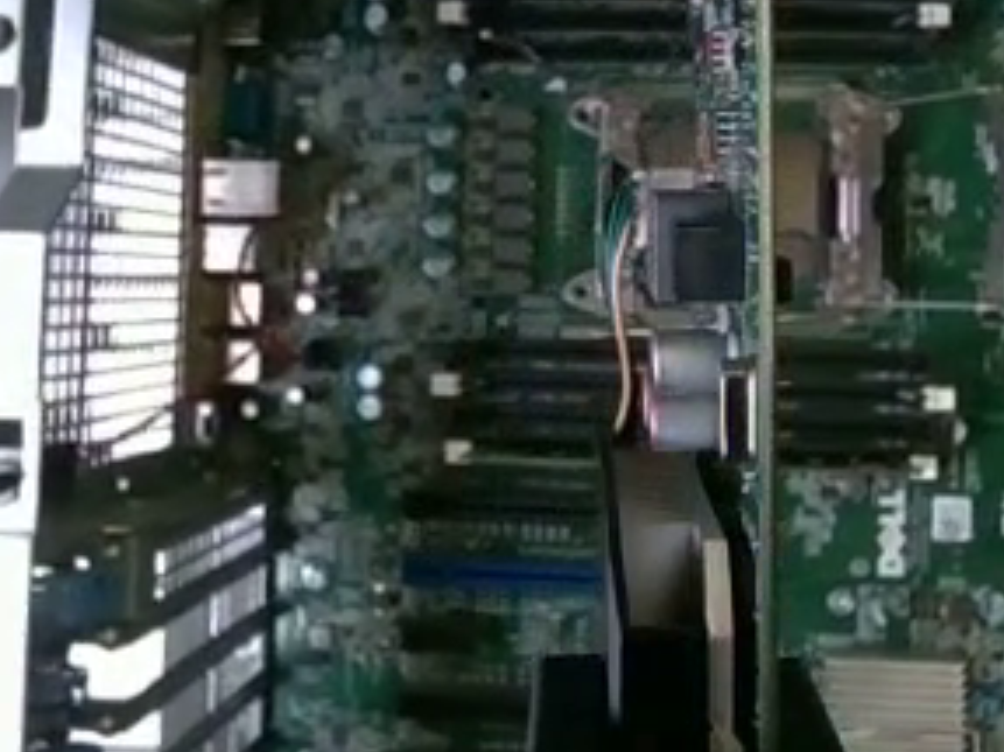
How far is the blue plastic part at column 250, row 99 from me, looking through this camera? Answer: 443 millimeters
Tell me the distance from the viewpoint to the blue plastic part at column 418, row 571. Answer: 431 millimeters
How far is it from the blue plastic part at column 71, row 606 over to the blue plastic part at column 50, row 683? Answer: 19 millimeters
